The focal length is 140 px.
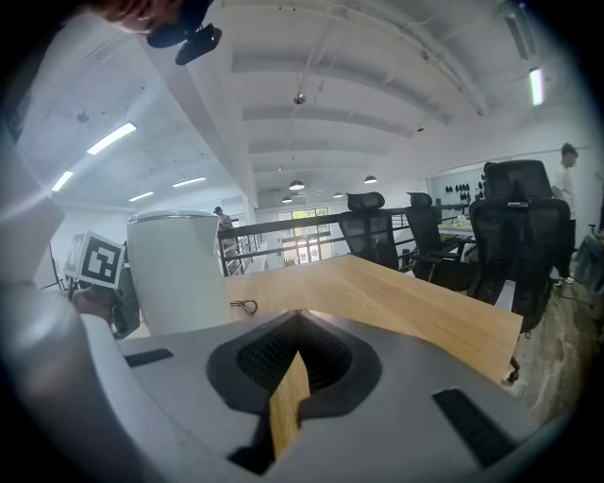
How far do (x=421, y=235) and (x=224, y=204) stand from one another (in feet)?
19.83

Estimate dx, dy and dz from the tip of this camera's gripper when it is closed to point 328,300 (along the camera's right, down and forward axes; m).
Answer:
(0.088, 0.129, 0.295)

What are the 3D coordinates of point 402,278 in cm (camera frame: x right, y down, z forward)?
(35.5, 13.9, 43.3)

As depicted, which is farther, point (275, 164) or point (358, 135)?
point (275, 164)

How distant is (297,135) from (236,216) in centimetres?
377.0

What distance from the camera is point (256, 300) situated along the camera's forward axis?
454mm

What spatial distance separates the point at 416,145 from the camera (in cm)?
368.3

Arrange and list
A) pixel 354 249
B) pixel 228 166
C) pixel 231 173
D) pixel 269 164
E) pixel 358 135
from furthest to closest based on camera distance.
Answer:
pixel 269 164
pixel 358 135
pixel 231 173
pixel 228 166
pixel 354 249

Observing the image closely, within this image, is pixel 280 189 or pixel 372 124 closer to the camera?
pixel 372 124

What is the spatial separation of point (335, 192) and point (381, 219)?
570.2 centimetres

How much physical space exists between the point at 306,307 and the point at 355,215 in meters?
0.91

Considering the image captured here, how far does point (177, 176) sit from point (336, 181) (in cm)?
683.5

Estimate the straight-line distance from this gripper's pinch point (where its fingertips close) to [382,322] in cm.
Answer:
27.8

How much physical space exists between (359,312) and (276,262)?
751.5 centimetres

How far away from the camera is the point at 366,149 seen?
15.658 feet

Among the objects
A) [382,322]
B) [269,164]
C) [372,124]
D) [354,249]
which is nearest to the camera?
[382,322]

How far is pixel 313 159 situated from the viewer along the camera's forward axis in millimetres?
5241

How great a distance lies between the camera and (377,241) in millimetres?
1112

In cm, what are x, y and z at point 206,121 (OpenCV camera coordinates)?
(-96.6, -119.8, 103.2)

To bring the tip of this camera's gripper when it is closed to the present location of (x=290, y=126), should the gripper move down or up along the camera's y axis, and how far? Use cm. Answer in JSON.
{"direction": "up", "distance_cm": 312.2}

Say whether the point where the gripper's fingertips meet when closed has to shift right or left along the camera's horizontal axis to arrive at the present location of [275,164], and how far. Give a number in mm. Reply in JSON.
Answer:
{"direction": "left", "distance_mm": 1061}

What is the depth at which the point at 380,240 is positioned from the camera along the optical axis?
43.93 inches

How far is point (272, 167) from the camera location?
17.904ft

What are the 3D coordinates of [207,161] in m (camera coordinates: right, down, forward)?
(-3.422, -2.813, 4.237)

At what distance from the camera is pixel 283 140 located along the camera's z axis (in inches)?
158.07

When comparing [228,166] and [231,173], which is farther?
[231,173]

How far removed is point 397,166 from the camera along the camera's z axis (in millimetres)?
4668
